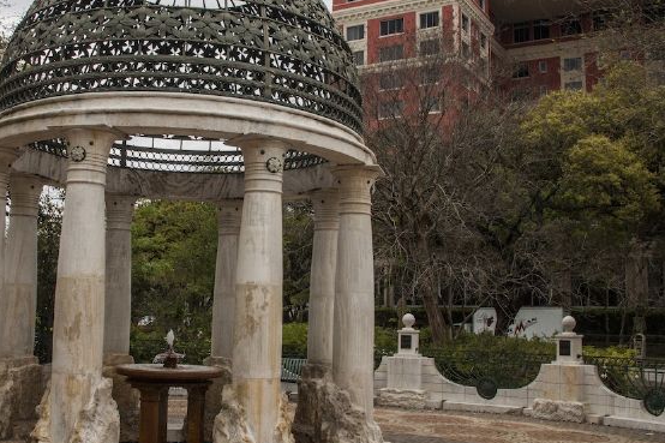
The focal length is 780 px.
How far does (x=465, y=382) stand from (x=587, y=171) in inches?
614

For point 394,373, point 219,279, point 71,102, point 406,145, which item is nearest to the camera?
point 71,102

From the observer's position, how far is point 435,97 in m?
31.0

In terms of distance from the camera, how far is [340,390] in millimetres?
12673

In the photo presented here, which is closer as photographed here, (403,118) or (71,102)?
(71,102)

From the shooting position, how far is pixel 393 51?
35.4m

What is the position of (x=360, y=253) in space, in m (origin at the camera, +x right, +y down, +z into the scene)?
(0.45, 0.53, 12.82)

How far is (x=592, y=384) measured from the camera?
21.0 m

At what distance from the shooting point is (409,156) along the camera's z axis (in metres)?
29.3

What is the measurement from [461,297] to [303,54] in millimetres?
38638

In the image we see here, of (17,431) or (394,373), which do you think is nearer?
(17,431)

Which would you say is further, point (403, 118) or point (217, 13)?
point (403, 118)

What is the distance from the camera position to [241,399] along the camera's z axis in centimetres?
1046

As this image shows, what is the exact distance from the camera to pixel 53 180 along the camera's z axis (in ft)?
46.4

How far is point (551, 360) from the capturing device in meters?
23.1

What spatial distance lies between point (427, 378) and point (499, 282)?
350 inches

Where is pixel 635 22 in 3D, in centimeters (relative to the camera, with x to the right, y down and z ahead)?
(673, -445, 1772)

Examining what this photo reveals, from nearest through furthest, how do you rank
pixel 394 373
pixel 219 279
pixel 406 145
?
pixel 219 279 < pixel 394 373 < pixel 406 145

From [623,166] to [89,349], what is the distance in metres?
30.5

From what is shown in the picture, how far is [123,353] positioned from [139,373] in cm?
392

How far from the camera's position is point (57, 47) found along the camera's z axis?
35.7 feet

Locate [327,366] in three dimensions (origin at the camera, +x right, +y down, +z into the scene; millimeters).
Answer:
(-104, 2586, 13956)

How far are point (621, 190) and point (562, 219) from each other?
9.26ft
